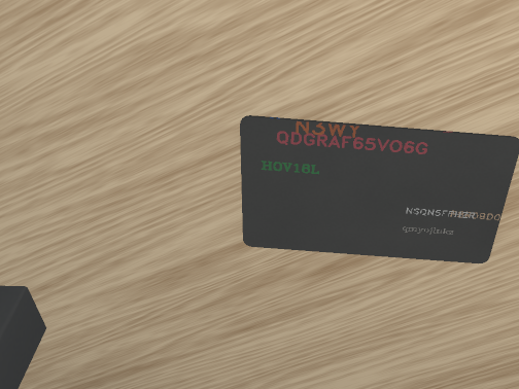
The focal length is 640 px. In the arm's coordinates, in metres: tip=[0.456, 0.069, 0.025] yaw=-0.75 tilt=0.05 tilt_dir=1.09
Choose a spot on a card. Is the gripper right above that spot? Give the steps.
Card: pixel (373, 188)
Where the gripper would land: (326, 98)
Error right in the image ~ 0.014 m
Error up in the image ~ -0.033 m
Image right, in the arm's axes = (cos(yaw), sin(yaw)) = (cos(-0.75), sin(-0.75)) = (0.732, -0.682)
Image up, in the arm's axes = (-sin(yaw), cos(yaw)) = (0.682, 0.732)
Move = error right * image right + error up * image up = 0.014 * (0.732, -0.682) + (-0.033) * (0.682, 0.732) = (-0.012, -0.034) m
Goal = tip + move = (0.456, 0.069) + (-0.012, -0.034) = (0.444, 0.035) m
Distance to move = sqrt((-0.012)**2 + (-0.034)**2) = 0.036 m
Lined up (within 0.02 m)? 0.036 >= 0.02, so no
